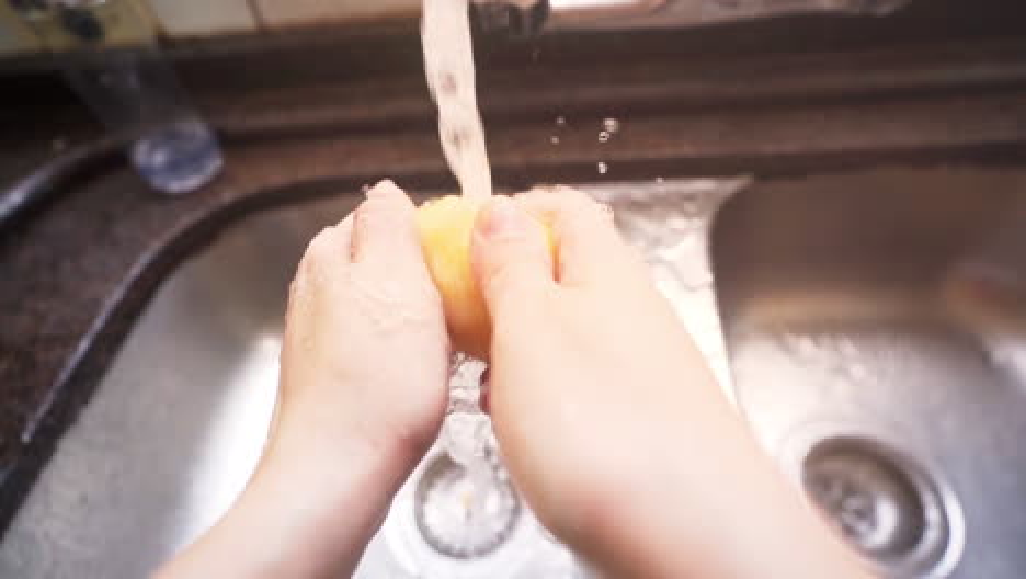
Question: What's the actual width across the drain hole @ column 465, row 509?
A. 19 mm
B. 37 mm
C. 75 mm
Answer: C. 75 mm

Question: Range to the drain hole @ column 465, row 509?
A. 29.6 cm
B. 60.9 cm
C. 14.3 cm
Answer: B. 60.9 cm

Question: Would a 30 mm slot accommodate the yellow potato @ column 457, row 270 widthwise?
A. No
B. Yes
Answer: A. No

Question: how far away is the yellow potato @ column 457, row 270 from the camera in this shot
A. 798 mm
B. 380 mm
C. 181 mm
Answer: B. 380 mm

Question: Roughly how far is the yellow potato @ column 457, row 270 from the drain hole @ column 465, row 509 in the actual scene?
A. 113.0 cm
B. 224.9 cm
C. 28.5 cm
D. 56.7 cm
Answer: C. 28.5 cm

